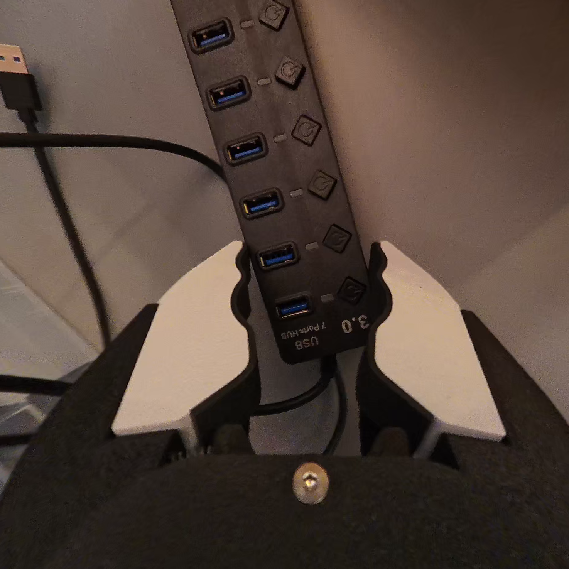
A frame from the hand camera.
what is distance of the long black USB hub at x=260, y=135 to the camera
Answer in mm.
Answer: ~122 mm
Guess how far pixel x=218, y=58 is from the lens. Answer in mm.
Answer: ~119 mm
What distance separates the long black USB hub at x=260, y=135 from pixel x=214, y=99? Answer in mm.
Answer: ~23 mm
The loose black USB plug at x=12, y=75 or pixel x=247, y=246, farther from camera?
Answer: the loose black USB plug at x=12, y=75
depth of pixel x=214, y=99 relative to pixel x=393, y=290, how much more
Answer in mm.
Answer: ~28 mm
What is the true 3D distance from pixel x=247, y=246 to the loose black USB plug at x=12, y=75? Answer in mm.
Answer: ~157 mm
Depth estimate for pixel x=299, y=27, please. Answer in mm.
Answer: ~113 mm
